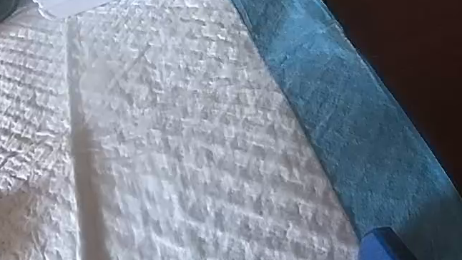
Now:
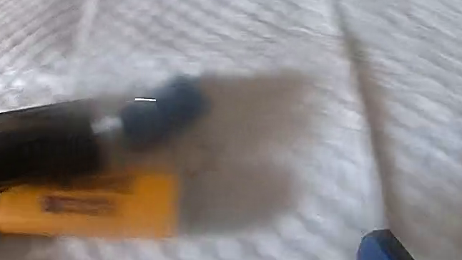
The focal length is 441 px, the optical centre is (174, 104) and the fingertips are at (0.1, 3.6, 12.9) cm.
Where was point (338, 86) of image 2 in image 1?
[63, 188]
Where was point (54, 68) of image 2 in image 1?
out of view
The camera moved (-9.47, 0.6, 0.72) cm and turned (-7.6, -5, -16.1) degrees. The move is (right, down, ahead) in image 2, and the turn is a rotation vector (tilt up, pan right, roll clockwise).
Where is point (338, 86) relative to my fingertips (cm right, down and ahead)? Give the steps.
Match in image 1: (63, 188)
Lens distortion: small
With the camera's turn undone = (63, 188) rotated by (7.6, 5, 16.1) degrees = (94, 101)
Disparity in x = 94 - 338 = -244 px
Pixels from centre = 94 - 174 = -80 px
Depth = (focal length * move right - pixels from centre * move ahead) / disparity = (441 * (-9.47) - (-80) * 0.72) / (-244) = (-4176.27 - (-57.6)) / (-244) = -4118.67 / (-244) = 16.9 cm
Right of the camera ~ 6.6 cm
Down from the camera ~ -0.7 cm
Offset = (right, down, depth) - fingertips = (6.6, -0.7, 16.9) - (0.1, 3.6, 12.9) = (6.5, -4.3, 4.0) cm
Between the fingers? no
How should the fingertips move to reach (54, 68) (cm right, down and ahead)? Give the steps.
Match in image 1: out of view, so can't triangulate
Depth by eye ~ 20.0 cm
Right of the camera ~ -5.6 cm
Down from the camera ~ -1.7 cm
Offset = (right, down, depth) - fingertips = (-5.6, -1.7, 20.0) - (0.1, 3.6, 12.9) = (-5.7, -5.3, 7.1) cm
Between the fingers? no
